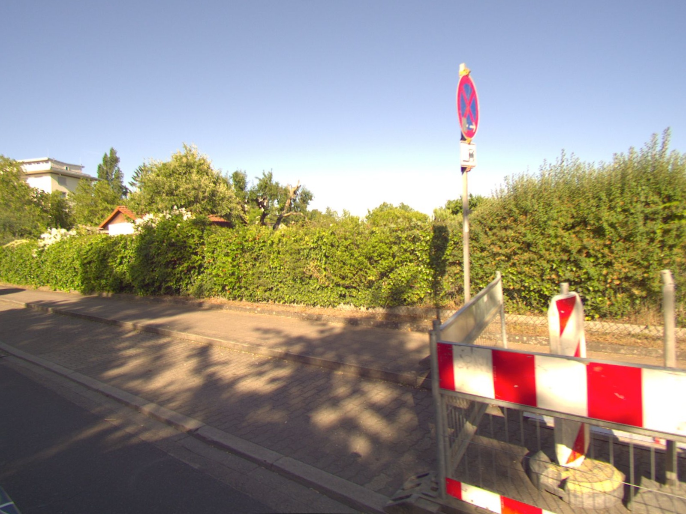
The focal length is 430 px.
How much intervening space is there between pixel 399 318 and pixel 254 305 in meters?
3.54

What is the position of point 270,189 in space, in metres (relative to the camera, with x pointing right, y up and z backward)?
(-3.09, 2.80, -18.05)

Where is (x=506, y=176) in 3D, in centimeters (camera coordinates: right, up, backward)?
(219, 106, -596)

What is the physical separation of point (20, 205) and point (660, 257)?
63.6 meters

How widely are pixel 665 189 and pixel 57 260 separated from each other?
1696 centimetres

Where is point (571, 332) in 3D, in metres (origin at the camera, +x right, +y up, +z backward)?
(2.88, -0.93, -5.66)

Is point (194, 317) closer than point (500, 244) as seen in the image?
No

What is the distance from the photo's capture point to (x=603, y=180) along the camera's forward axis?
5527 millimetres

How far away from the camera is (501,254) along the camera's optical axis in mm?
6257

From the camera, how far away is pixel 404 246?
716cm

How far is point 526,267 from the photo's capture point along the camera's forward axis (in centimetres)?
602

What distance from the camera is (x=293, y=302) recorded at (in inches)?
339

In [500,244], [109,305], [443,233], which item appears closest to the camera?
[500,244]

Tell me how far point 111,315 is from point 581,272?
30.0ft

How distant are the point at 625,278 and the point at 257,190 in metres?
14.0

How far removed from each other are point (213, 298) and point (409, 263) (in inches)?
210

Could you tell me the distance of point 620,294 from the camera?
551 centimetres

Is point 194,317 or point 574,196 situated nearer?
point 574,196

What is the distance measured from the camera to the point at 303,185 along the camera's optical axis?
837 inches

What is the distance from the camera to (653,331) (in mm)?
5225

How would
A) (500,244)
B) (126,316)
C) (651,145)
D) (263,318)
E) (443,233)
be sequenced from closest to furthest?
(651,145) < (500,244) < (443,233) < (263,318) < (126,316)

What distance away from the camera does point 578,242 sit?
561cm

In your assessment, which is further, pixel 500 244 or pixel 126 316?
pixel 126 316
